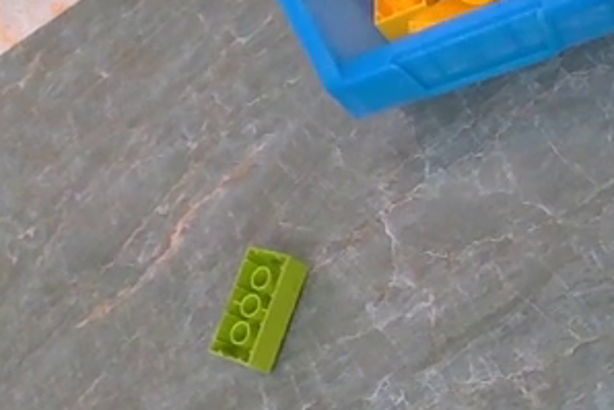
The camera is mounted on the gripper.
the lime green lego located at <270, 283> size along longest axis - 2.6 inches
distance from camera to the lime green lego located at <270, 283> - 17.3 inches
